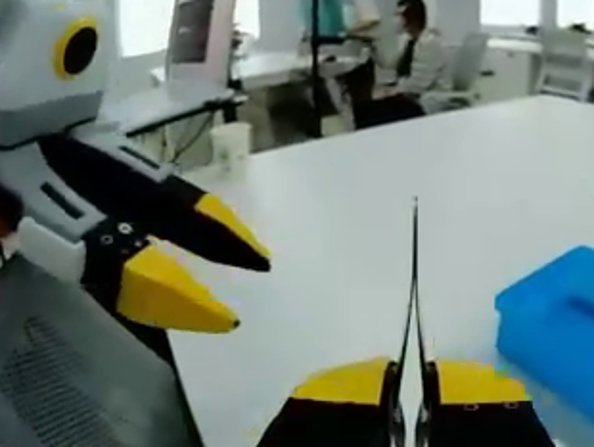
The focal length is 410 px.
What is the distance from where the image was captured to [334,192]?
0.58 m

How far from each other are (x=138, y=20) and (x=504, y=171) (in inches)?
170.59

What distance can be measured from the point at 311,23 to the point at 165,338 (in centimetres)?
181.5

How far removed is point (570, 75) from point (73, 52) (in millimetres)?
3155

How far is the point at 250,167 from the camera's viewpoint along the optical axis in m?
0.72

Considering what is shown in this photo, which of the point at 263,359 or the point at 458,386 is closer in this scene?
the point at 458,386

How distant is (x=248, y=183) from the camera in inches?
25.80

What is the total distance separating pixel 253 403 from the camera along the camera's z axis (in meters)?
0.28

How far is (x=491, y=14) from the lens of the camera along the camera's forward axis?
452.1 cm

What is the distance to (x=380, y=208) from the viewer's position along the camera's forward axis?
0.52m

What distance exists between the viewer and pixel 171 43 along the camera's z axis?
92.9 centimetres

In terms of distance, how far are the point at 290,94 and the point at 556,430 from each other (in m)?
2.74

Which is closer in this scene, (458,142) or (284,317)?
(284,317)

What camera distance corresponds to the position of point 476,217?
46.1cm

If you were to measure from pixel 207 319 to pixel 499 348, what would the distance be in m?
0.24

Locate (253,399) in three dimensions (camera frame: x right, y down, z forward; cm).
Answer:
(-3.8, 13.1, 28.3)

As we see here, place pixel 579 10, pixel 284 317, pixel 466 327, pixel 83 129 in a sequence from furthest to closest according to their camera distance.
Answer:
pixel 579 10, pixel 284 317, pixel 466 327, pixel 83 129

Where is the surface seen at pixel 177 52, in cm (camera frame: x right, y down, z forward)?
(-31.3, -39.5, 90.4)

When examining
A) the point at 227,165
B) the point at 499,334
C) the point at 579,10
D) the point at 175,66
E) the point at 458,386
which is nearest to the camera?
the point at 458,386

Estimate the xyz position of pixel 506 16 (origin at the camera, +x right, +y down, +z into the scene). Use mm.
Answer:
(2828, -2894, 4552)

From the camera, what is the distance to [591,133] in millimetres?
678

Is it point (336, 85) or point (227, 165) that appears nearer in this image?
point (227, 165)

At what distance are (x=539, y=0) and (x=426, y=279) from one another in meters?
6.16
